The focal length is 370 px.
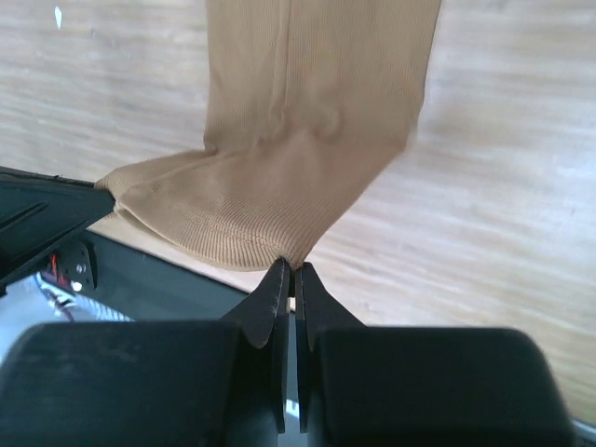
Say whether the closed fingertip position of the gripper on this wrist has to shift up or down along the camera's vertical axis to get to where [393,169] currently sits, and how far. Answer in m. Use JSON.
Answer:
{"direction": "up", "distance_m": 0.054}

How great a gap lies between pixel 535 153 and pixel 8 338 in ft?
2.758

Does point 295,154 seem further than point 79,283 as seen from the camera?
No

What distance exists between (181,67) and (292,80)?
0.104 meters

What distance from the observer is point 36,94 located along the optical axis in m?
0.388

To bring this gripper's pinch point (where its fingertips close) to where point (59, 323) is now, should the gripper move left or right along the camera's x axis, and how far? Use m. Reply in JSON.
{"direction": "left", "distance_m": 0.021}

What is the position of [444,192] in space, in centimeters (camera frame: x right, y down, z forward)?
(9.5, -2.0, 23.7)

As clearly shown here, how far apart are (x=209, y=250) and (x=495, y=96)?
0.589 ft

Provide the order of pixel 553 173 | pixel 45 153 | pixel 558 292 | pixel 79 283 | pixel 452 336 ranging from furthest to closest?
1. pixel 79 283
2. pixel 45 153
3. pixel 558 292
4. pixel 553 173
5. pixel 452 336

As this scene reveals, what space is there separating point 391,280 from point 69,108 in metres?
0.360

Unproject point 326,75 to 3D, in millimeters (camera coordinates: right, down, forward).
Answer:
(18, -98, 242)

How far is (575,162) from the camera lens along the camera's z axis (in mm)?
200

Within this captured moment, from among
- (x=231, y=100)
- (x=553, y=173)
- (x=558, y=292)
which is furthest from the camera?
(x=231, y=100)

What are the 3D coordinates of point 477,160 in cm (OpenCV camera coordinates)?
(10.9, -3.8, 22.2)

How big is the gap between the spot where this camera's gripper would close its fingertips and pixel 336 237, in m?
0.140

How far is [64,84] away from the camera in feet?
1.187

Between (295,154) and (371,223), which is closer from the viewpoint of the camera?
(295,154)

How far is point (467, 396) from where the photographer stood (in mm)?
31

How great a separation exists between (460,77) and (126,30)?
0.270 meters

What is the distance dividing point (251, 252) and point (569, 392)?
24.9 centimetres

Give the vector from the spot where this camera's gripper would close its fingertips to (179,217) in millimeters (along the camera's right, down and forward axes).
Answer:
(-54, -21, 23)

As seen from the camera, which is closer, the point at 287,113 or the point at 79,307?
the point at 287,113

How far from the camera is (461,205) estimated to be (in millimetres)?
236

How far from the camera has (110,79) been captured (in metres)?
0.332

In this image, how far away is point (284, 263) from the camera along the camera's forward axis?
136 millimetres

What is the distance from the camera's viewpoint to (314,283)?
4.42 inches

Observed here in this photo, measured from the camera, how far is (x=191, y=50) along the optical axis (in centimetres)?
28.4
